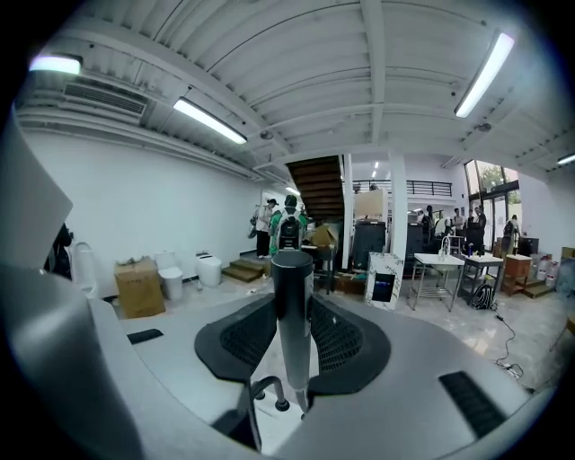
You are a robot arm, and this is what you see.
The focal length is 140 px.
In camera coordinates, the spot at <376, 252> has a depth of 2.2 m.
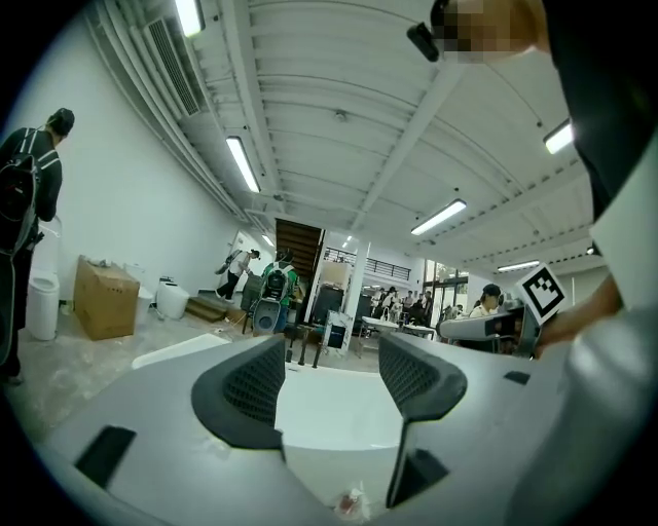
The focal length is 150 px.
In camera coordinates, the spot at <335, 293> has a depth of 3.6 m.
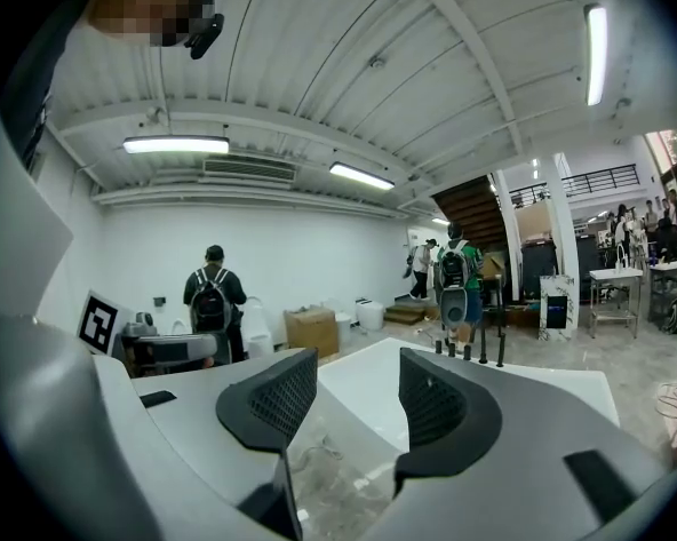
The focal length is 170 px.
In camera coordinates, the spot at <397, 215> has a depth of 4.1 m.
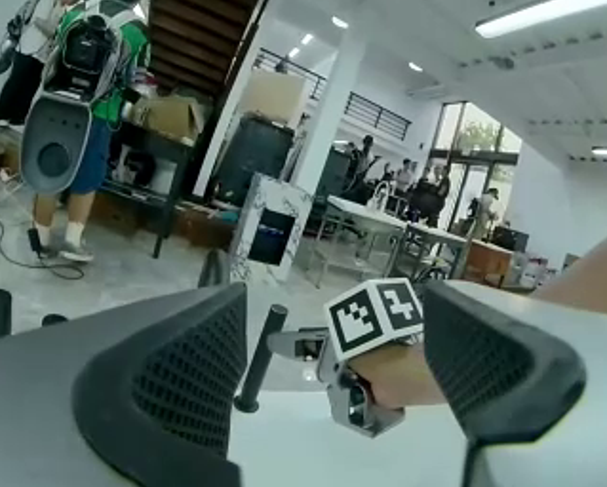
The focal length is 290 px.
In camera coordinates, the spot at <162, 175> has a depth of 2.5 m.
